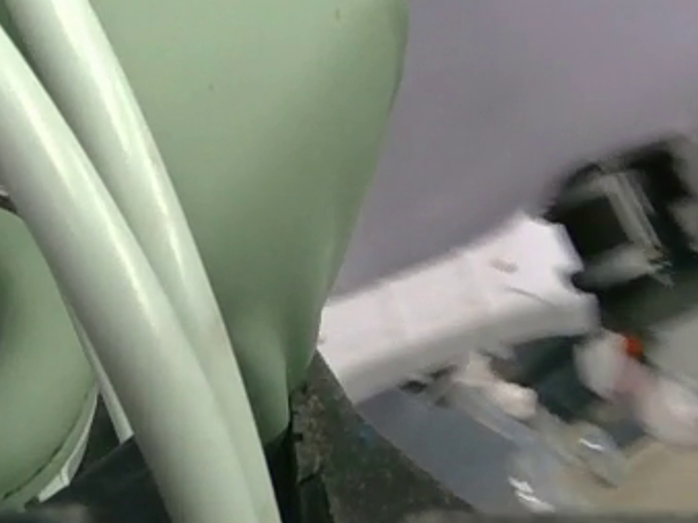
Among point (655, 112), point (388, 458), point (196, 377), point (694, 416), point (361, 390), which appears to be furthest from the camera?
point (694, 416)

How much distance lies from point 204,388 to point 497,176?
0.739m

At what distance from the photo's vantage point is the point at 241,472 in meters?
0.071

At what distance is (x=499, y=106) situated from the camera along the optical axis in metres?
0.740

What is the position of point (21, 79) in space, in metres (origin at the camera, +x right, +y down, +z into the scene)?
(-0.026, -0.014, 0.067)

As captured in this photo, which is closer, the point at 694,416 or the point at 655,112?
the point at 655,112

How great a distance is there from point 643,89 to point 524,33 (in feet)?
0.361

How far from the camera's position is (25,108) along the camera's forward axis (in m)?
0.067

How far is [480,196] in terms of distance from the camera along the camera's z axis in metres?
0.806

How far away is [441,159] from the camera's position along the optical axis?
782 mm

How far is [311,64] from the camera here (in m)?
0.104

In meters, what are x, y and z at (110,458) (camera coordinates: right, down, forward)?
(-0.024, 0.020, 0.089)

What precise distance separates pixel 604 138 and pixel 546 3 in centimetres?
13.8

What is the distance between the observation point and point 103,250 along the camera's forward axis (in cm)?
6.7

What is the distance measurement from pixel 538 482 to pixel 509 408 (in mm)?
83

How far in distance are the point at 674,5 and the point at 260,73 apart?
647mm

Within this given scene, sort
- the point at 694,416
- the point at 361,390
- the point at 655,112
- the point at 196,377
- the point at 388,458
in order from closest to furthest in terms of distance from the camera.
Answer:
the point at 196,377 < the point at 388,458 < the point at 361,390 < the point at 655,112 < the point at 694,416

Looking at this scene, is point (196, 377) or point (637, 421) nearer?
point (196, 377)

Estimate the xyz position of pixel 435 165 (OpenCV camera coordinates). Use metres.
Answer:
(0.074, -0.084, 0.785)

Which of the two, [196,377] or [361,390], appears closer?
[196,377]

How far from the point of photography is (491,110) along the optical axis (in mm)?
743

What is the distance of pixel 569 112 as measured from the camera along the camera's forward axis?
29.14 inches

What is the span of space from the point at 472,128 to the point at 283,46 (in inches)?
26.41
